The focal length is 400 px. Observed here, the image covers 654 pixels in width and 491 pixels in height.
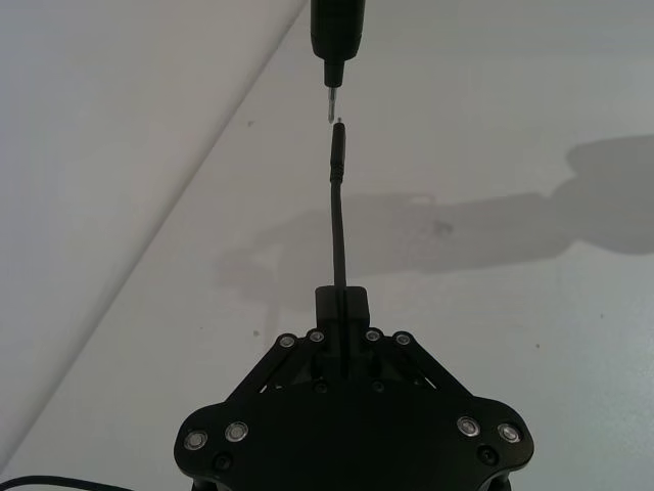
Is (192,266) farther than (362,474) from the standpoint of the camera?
Yes

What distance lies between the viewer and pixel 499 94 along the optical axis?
19.31 inches

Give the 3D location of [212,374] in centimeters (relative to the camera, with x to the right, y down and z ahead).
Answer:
(-9.5, 10.6, 33.3)

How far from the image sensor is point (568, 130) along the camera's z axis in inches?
17.29

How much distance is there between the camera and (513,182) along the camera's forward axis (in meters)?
0.406

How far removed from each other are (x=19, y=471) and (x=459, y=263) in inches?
16.05

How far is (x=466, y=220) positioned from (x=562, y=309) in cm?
11.4

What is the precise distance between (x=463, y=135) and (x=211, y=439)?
43.7 centimetres

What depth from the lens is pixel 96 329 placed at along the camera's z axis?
15.50 inches

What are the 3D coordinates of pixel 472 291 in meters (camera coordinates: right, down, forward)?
(0.125, 0.037, 0.342)

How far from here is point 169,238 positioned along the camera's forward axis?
0.439m

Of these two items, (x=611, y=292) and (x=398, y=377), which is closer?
(x=398, y=377)

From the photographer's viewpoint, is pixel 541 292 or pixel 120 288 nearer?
pixel 541 292

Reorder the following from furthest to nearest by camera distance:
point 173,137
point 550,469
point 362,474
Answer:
point 173,137 → point 550,469 → point 362,474

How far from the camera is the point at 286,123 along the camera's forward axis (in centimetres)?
52.1

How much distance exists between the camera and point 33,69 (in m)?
0.350

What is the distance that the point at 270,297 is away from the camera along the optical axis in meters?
0.368

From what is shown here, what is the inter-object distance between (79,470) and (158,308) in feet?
0.464

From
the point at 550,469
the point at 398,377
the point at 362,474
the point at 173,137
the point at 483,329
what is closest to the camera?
the point at 362,474

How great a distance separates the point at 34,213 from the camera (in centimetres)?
36.0

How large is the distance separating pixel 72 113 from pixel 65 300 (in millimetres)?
182

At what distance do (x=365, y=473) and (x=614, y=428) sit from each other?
10.39 inches

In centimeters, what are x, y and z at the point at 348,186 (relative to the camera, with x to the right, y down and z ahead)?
(2.5, -6.5, 43.4)
